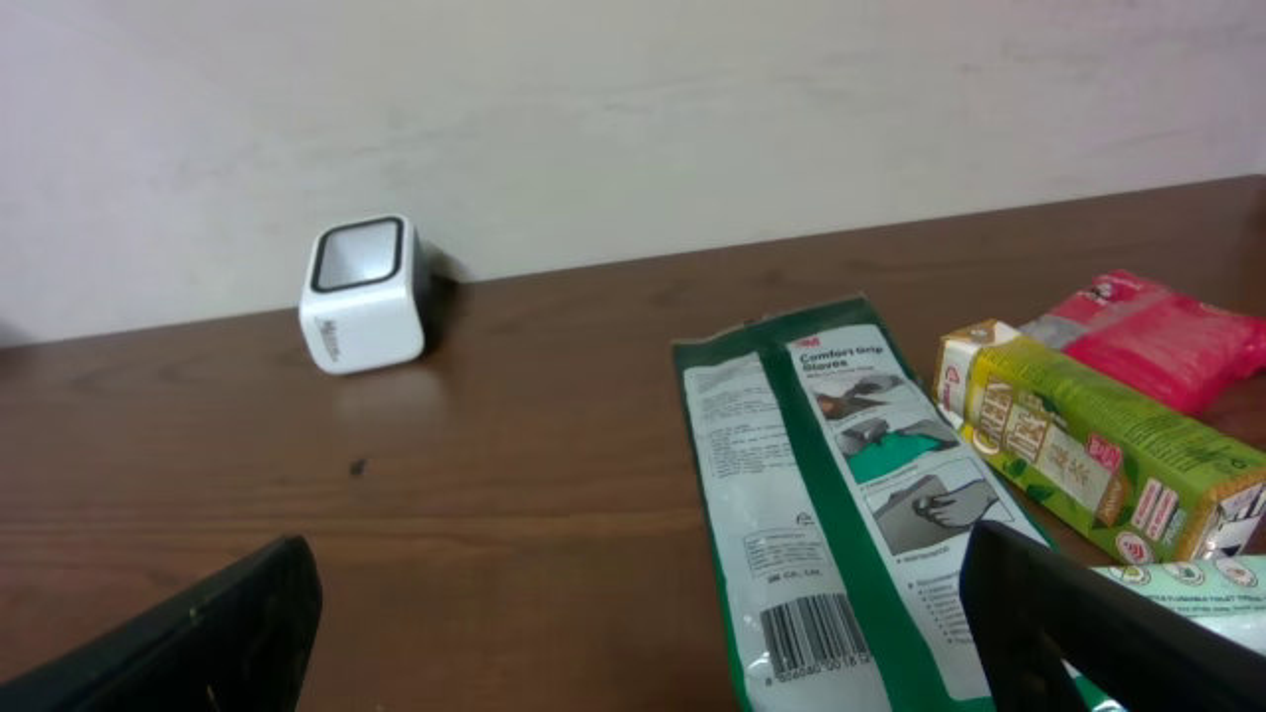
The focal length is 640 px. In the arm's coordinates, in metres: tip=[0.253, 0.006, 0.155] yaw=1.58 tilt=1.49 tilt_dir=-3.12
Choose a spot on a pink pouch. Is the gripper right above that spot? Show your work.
Pink pouch: at (1175, 347)
Going straight down, the gripper lands: below the image
Gap right in the image ~ 0.266 m
Gap up in the image ~ 0.227 m
Image right, in the arm's axes = (cos(yaw), sin(yaw)) = (cos(1.58), sin(1.58)) = (-0.009, 1.000)
Image up, in the arm's axes = (-sin(yaw), cos(yaw)) = (-1.000, -0.009)
Move = gap right * image right + gap up * image up = 0.266 * (-0.009, 1.000) + 0.227 * (-1.000, -0.009) = (-0.229, 0.264) m
Goal = tip + move = (0.253, 0.006) + (-0.229, 0.264) = (0.024, 0.270) m
Distance to move = sqrt((-0.229)**2 + 0.264**2) = 0.349 m
Lined up (within 0.02 m)? 0.349 >= 0.02, so no
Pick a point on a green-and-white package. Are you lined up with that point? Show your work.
Green-and-white package: at (851, 491)
Going straight down, the gripper lands: below the image
Gap right in the image ~ 0.083 m
Gap up in the image ~ 0.170 m
Image right, in the arm's axes = (cos(yaw), sin(yaw)) = (cos(1.58), sin(1.58)) = (-0.009, 1.000)
Image up, in the arm's axes = (-sin(yaw), cos(yaw)) = (-1.000, -0.009)
Move = gap right * image right + gap up * image up = 0.083 * (-0.009, 1.000) + 0.170 * (-1.000, -0.009) = (-0.171, 0.081) m
Goal = tip + move = (0.253, 0.006) + (-0.171, 0.081) = (0.082, 0.087) m
Distance to move = sqrt((-0.171)**2 + 0.081**2) = 0.189 m
Lined up (within 0.02 m)? 0.189 >= 0.02, so no
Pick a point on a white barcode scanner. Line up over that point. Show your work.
White barcode scanner: at (366, 283)
Going straight down, the gripper lands: below the image
Gap right in the image ~ -0.218 m
Gap up in the image ~ 0.384 m
Image right, in the arm's axes = (cos(yaw), sin(yaw)) = (cos(1.58), sin(1.58)) = (-0.009, 1.000)
Image up, in the arm's axes = (-sin(yaw), cos(yaw)) = (-1.000, -0.009)
Move = gap right * image right + gap up * image up = -0.218 * (-0.009, 1.000) + 0.384 * (-1.000, -0.009) = (-0.382, -0.221) m
Goal = tip + move = (0.253, 0.006) + (-0.382, -0.221) = (-0.129, -0.215) m
Distance to move = sqrt((-0.382)**2 + (-0.221)**2) = 0.441 m
Already lined up (within 0.02 m)? 0.441 >= 0.02, so no
